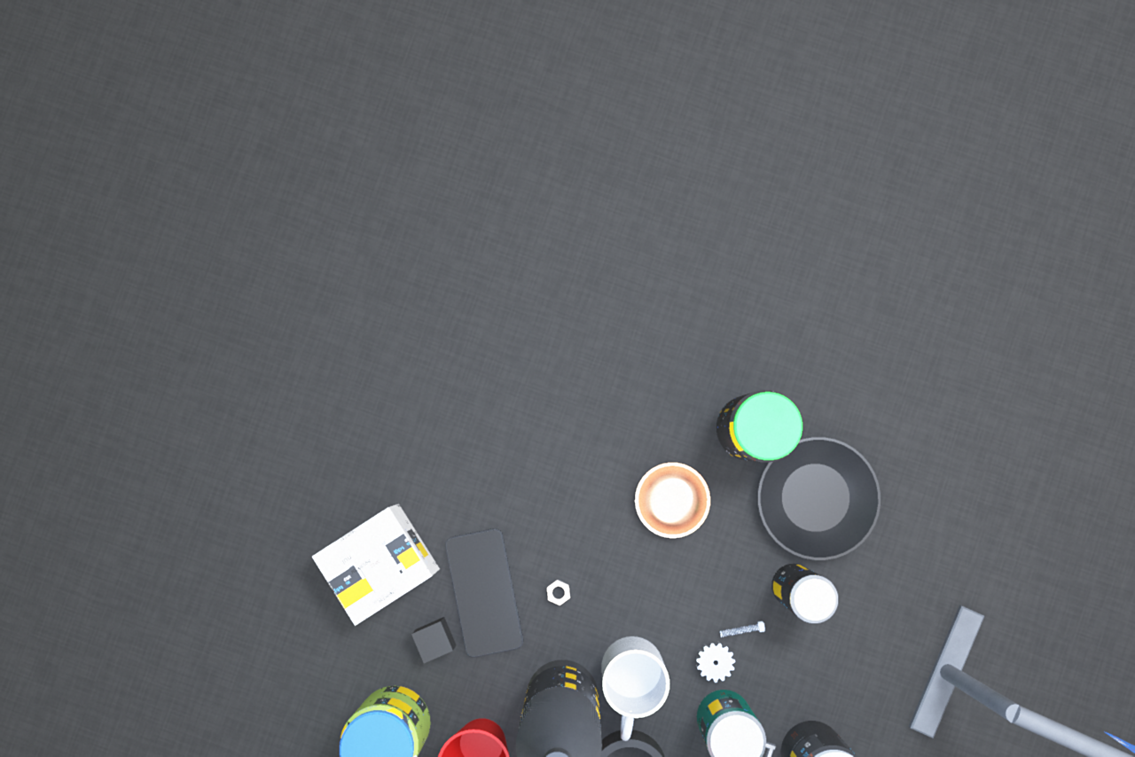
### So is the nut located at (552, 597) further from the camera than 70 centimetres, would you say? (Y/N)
Y

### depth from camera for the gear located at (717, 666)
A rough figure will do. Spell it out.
one hundred thirty-eight centimetres

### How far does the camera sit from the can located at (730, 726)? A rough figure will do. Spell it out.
one hundred twenty-eight centimetres

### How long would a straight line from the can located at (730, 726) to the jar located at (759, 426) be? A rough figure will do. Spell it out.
thirty-four centimetres

